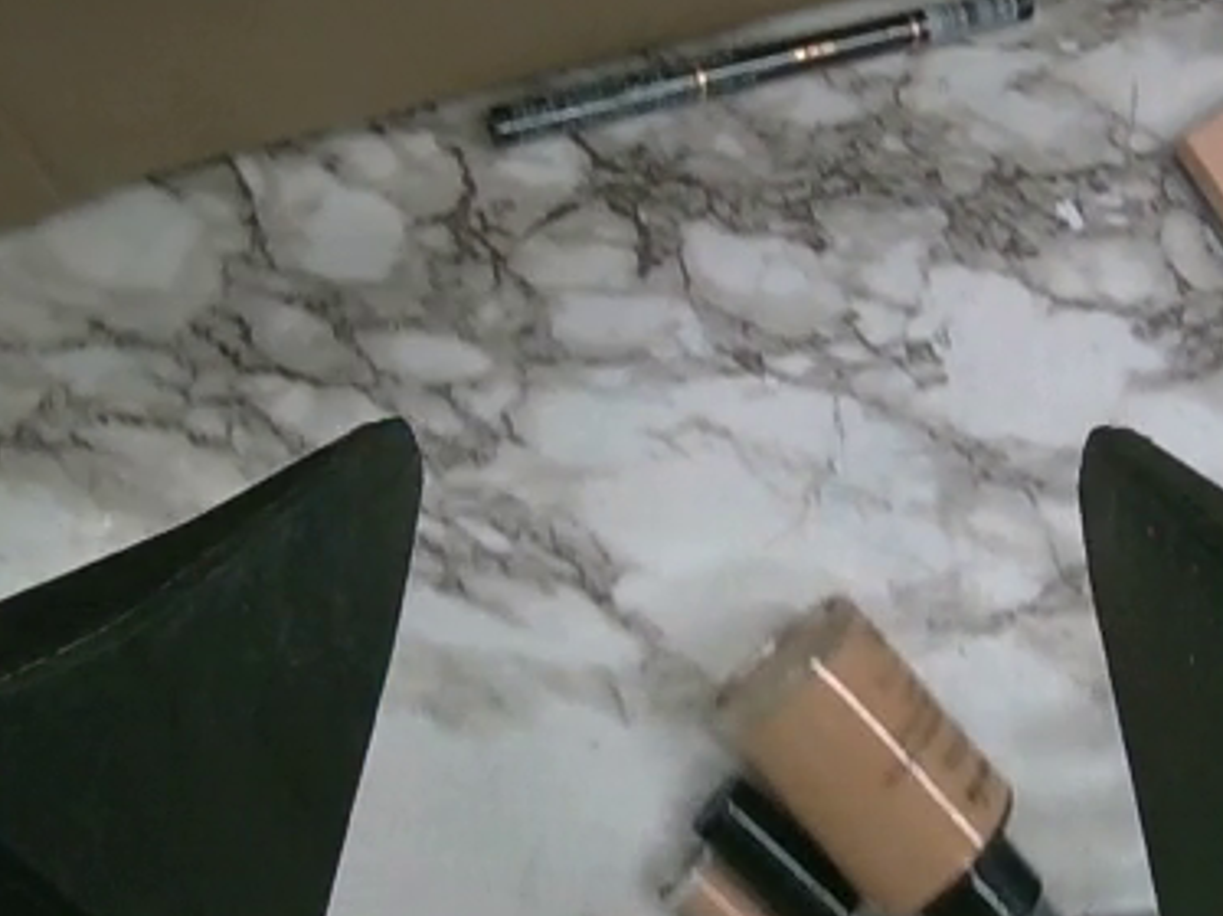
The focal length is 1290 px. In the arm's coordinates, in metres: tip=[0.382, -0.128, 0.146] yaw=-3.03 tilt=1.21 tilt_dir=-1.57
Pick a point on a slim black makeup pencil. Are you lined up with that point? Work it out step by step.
Slim black makeup pencil: at (681, 80)
Going straight down, the gripper lands at: (588, 573)
Error right in the picture: about 0.014 m
Error up in the picture: about 0.112 m
Picture right, in the arm's axes = (cos(yaw), sin(yaw)) = (cos(-3.03), sin(-3.03)) = (-0.994, -0.111)
Picture up, in the arm's axes = (-sin(yaw), cos(yaw)) = (0.111, -0.994)
Move = error right * picture right + error up * picture up = 0.014 * (-0.994, -0.111) + 0.112 * (0.111, -0.994) = (-0.001, -0.113) m
Goal = tip + move = (0.382, -0.128) + (-0.001, -0.113) = (0.381, -0.241) m
Distance to move = sqrt((-0.001)^2 + (-0.113)^2) = 0.113 m
Lined up (within 0.02 m)? 0.113 >= 0.02, so no
